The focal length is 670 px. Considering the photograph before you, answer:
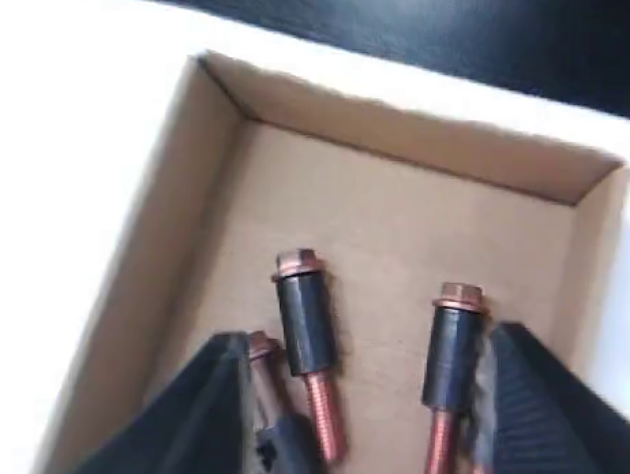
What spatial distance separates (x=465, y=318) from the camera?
174mm

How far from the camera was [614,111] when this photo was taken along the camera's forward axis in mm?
187

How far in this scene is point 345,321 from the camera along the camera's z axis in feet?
0.626

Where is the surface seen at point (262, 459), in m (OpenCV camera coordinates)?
(-0.013, 0.058, 0.184)

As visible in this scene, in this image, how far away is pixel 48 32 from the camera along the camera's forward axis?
0.213m

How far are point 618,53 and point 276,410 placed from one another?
14.1 cm

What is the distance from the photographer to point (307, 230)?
0.641 ft

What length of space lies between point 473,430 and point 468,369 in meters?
0.017

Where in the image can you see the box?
(404,140)

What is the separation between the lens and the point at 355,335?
190 millimetres

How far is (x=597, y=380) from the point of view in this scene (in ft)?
0.606

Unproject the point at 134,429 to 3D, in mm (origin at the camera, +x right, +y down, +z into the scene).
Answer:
(-22, 24, 88)

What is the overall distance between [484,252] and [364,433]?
60 mm

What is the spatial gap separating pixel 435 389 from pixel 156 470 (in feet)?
0.357

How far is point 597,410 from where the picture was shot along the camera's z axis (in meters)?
0.086
